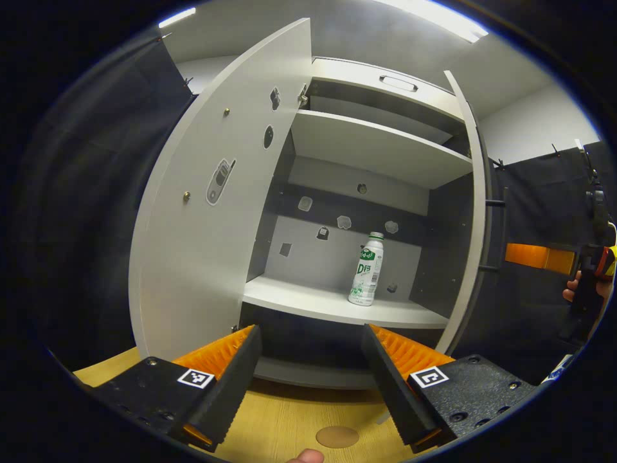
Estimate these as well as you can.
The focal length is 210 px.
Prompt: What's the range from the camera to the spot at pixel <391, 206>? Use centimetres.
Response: approx. 64.4 cm

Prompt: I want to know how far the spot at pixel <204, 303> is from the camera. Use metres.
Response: approx. 0.198 m

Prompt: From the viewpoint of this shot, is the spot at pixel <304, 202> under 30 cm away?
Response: nope

